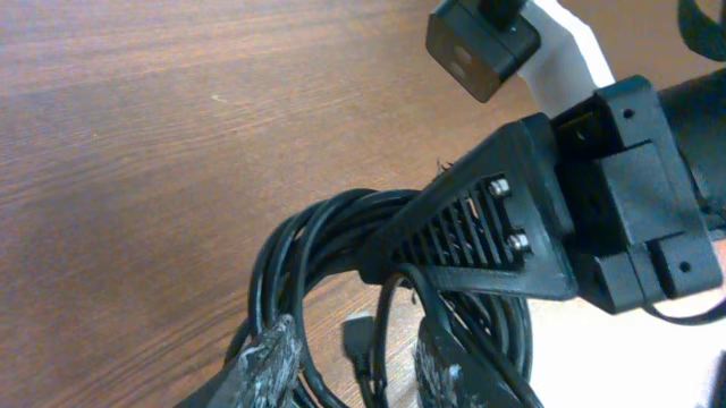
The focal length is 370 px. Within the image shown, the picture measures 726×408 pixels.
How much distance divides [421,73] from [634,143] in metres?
0.46

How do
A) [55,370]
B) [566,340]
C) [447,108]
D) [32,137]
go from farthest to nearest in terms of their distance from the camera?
1. [447,108]
2. [566,340]
3. [32,137]
4. [55,370]

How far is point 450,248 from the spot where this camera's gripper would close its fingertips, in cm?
5.9

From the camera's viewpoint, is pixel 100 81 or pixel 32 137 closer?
pixel 32 137

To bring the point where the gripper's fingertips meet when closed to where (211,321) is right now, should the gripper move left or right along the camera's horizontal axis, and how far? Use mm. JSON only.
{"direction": "left", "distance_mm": 106}

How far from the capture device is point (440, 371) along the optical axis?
7.3cm

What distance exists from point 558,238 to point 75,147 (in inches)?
13.47

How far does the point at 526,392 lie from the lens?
0.440 feet

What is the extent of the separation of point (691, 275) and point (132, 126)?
1.226 ft

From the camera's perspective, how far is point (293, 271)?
0.474ft

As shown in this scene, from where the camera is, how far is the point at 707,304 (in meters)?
0.47

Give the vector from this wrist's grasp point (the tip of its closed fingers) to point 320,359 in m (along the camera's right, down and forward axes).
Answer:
(-0.031, 0.080, 0.174)

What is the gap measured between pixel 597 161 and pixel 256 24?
1.484 feet

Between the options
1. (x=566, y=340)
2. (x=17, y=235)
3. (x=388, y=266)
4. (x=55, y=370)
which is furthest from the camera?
(x=566, y=340)

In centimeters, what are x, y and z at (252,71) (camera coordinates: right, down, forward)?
(-12.3, -14.6, 40.5)

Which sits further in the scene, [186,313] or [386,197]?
[186,313]

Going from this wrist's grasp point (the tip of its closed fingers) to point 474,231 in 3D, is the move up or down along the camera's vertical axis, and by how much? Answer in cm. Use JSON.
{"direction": "up", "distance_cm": 2.4}

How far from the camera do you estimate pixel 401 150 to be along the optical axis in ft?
1.38

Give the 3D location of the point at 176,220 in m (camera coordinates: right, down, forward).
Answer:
(-0.146, 0.012, 0.286)

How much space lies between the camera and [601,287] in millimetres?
112

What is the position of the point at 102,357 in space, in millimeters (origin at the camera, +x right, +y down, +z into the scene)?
(-161, 94, 224)

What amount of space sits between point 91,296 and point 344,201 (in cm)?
20.0

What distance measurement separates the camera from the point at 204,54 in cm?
39.3

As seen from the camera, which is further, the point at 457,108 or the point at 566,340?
the point at 457,108

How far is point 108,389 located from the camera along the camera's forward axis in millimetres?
217

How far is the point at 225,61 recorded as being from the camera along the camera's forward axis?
1.307 ft

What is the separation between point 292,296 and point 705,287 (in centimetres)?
13.1
